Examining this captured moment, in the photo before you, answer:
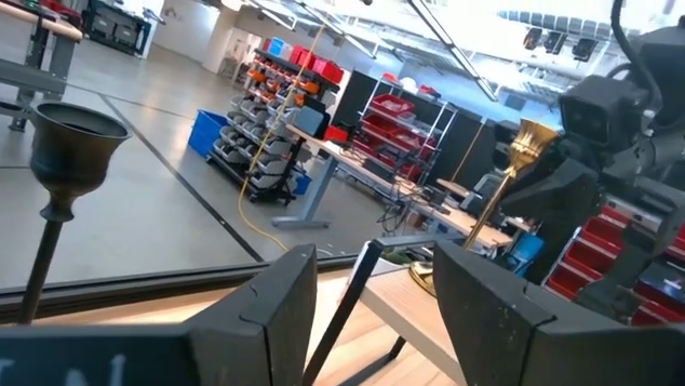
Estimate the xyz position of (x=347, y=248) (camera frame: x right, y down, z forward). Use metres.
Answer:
(0.045, 0.501, 3.176)

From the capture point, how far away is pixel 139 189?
2.399 m

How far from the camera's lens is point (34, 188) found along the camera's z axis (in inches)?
74.15

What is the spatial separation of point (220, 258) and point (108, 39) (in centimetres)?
543.2

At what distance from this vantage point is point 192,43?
18.077 feet

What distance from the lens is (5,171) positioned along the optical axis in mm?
1911

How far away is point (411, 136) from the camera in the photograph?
17.046 ft

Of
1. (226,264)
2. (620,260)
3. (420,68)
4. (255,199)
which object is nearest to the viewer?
(620,260)

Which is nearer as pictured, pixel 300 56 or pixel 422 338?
pixel 422 338

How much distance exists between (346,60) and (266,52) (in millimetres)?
2606

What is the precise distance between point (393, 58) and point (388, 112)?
86.8 centimetres

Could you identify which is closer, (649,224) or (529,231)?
(649,224)

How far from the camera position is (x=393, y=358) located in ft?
1.426

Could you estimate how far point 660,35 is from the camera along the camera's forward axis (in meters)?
0.303

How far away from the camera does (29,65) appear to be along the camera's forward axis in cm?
198.8

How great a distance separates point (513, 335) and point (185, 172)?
3.307 meters

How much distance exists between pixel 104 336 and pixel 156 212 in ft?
8.142

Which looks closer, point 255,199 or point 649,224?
point 649,224

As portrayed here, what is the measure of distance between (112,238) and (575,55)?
15.955ft

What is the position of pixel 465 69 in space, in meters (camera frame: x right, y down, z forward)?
(1.780, -1.786, 5.058)

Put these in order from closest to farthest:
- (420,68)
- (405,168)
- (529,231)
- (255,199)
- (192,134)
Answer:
(405,168) < (255,199) < (192,134) < (529,231) < (420,68)

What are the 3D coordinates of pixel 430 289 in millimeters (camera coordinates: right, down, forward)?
(73, 80, 289)

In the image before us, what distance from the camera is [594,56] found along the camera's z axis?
394.0 centimetres
